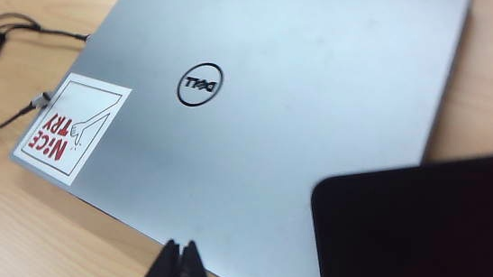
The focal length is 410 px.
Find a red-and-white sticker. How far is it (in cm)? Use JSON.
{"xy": [57, 145], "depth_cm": 34.6}
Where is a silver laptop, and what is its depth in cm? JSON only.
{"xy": [243, 90], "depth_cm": 29.1}
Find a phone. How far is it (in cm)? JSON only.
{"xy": [411, 237], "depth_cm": 18.9}
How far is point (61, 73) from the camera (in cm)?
44.3
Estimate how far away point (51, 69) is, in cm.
45.4
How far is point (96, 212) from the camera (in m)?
0.31
